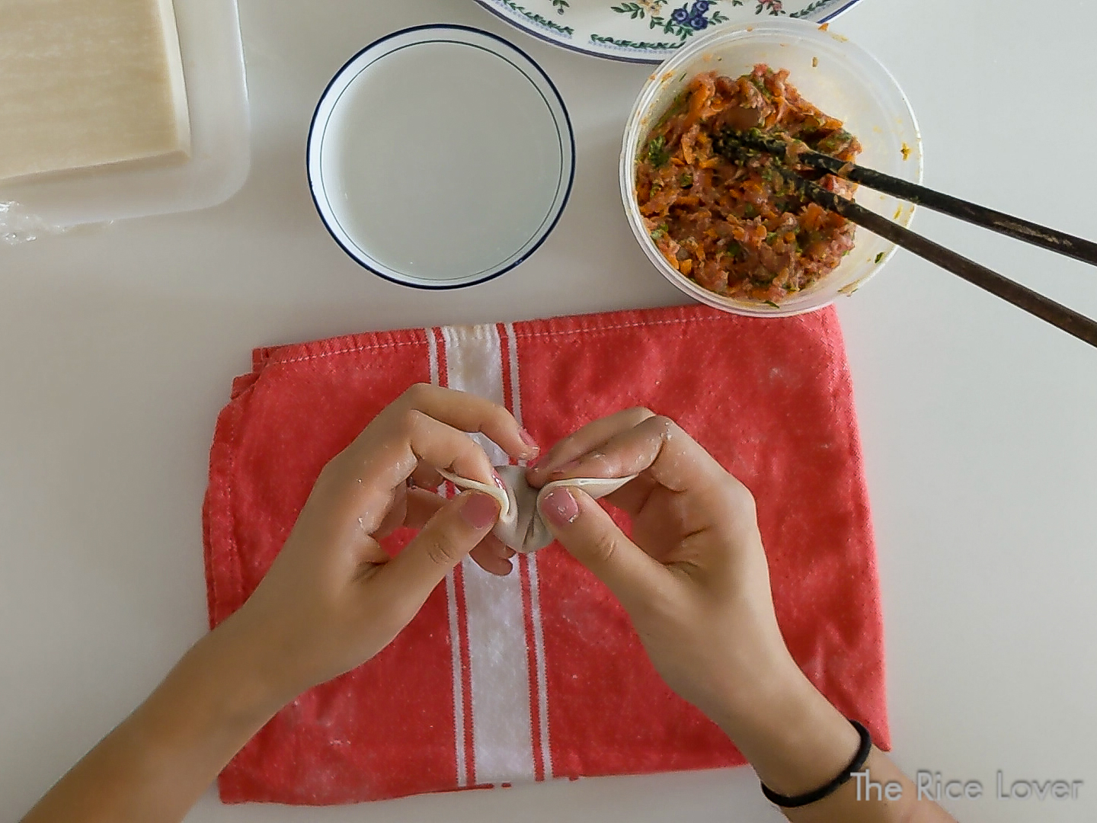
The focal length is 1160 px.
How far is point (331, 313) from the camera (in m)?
0.567
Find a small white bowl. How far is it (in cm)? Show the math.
Location: (817, 84)
Edge pixels: (679, 52), (905, 225)
Apparent size = √((905 − 679)² + (225 − 52)²) = 285 px
Physical size ≈ 13.2 cm
Depth = focal length × physical size ÷ apparent size = 1160 × 13.2 ÷ 285 = 53.7 cm
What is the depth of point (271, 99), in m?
0.559
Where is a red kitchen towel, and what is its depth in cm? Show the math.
Location: (550, 613)
Edge pixels: (215, 625), (857, 465)
Apparent size = √((857 − 215)² + (625 − 465)²) = 662 px
Physical size ≈ 31.9 cm
Depth = focal length × physical size ÷ apparent size = 1160 × 31.9 ÷ 662 = 55.9 cm
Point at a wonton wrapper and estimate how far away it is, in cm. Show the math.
Location: (526, 503)
Edge pixels: (446, 478), (633, 476)
Apparent size = √((633 − 446)² + (478 − 476)²) = 187 px
Physical size ≈ 7.8 cm
Depth = focal length × physical size ÷ apparent size = 1160 × 7.8 ÷ 187 = 48.4 cm
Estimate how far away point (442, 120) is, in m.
0.554
